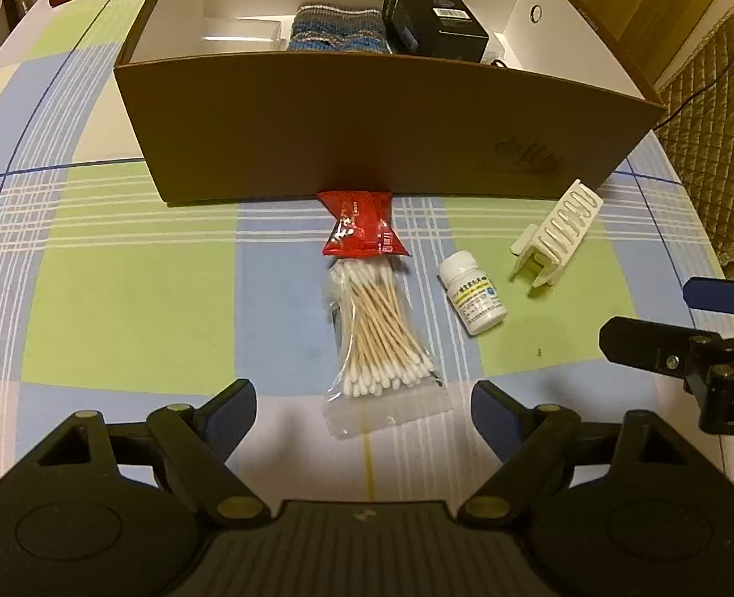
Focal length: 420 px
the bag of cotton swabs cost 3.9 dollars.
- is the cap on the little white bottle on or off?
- it's on
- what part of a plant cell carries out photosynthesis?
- the chloroplast
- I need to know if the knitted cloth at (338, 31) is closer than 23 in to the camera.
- yes
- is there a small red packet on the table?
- yes, there is
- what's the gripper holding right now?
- the gripper isn't holding anything.
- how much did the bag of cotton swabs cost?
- 3.9 dollars
